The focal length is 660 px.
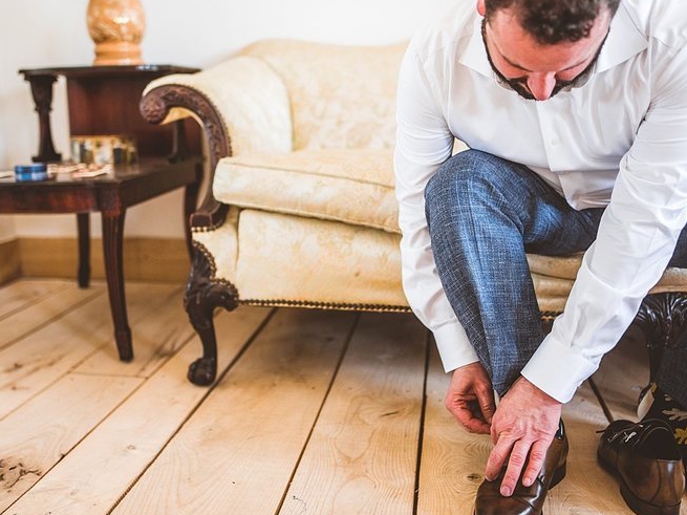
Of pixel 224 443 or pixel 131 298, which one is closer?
pixel 224 443

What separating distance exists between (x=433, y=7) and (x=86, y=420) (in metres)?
1.52

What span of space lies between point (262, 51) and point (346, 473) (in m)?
1.34

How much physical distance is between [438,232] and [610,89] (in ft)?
1.04

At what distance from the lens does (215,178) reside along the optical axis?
1.39 metres

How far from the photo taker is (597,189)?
1.07 metres

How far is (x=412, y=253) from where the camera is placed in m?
1.11

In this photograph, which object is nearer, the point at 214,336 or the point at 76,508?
the point at 76,508

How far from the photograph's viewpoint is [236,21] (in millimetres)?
2118

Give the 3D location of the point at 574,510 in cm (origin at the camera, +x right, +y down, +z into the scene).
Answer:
(35, 38, 104)

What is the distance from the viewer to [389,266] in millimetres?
1347

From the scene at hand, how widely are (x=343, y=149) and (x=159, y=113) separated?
50 centimetres

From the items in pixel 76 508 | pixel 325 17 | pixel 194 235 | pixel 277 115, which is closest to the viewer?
pixel 76 508

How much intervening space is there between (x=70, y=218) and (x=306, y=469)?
5.25ft

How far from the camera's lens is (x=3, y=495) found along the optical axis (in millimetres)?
1044

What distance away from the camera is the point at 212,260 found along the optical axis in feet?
4.67

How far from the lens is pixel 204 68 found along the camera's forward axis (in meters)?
2.17

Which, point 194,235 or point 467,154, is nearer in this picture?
point 467,154

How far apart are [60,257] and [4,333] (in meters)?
0.61

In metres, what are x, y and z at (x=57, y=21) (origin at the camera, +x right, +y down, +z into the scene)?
(-0.98, -0.81, 2.19)

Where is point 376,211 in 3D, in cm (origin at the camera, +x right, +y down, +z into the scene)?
(6, -9, 130)

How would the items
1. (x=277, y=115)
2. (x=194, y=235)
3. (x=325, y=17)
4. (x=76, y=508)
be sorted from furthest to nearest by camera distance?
(x=325, y=17)
(x=277, y=115)
(x=194, y=235)
(x=76, y=508)

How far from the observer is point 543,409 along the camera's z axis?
3.09 ft
